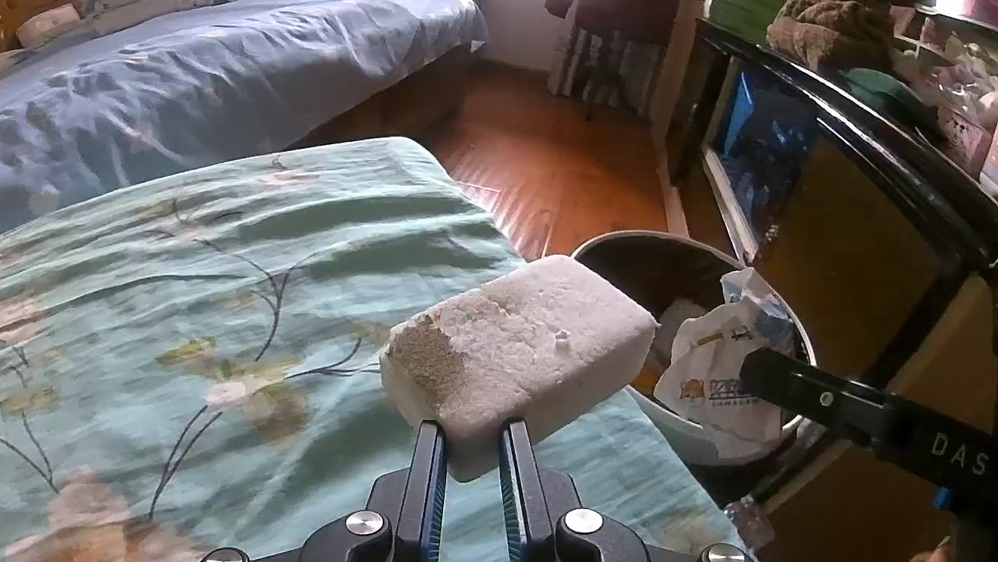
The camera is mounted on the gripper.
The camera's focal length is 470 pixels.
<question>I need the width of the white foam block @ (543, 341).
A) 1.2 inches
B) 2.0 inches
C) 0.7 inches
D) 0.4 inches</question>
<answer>B)</answer>
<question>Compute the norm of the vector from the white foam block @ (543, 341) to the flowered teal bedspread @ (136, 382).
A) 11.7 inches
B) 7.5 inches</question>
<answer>B)</answer>
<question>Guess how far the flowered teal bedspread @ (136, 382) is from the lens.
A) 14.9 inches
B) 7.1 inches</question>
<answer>B)</answer>
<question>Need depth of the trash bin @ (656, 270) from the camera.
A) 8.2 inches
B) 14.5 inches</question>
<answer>B)</answer>
